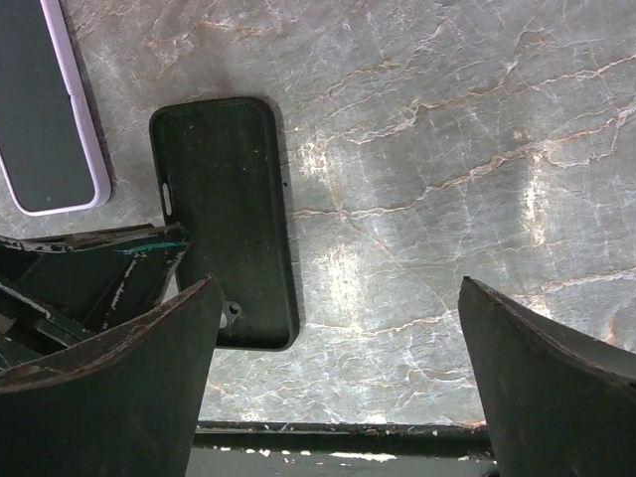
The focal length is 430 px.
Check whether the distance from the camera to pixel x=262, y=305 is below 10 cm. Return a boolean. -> false
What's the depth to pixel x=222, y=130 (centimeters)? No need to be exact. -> Roughly 25 cm.
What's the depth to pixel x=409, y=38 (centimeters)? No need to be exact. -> 21 cm or so.
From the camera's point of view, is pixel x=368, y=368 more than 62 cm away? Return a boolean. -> false
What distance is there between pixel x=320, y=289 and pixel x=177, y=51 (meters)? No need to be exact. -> Around 0.16 m.
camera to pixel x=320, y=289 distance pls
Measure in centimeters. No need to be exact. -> 26 cm, roughly.
